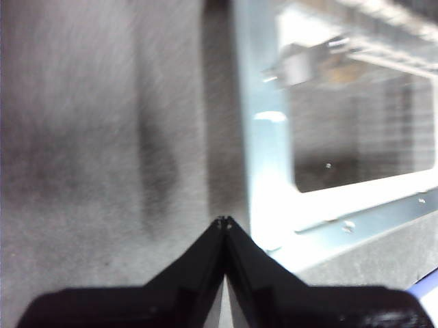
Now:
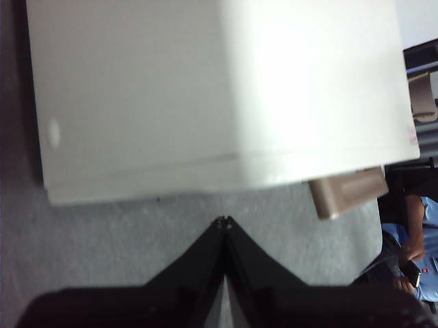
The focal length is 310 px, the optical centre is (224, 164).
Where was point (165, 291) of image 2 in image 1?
on the gripper
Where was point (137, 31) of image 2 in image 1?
out of view
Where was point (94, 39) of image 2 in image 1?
out of view
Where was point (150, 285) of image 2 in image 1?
on the gripper
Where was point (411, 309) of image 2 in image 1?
on the gripper
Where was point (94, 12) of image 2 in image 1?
out of view
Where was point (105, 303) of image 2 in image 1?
on the gripper
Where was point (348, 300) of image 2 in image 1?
on the gripper
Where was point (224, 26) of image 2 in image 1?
out of view
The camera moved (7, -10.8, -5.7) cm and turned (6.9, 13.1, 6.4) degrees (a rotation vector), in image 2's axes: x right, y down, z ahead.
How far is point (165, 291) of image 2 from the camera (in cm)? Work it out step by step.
Same point in image 1: it moves with the camera, so can't triangulate
Depth by eye ≈ 5.7 cm
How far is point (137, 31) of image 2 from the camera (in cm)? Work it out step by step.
Same point in image 1: out of view, so can't triangulate
Depth by eye ≈ 13.4 cm
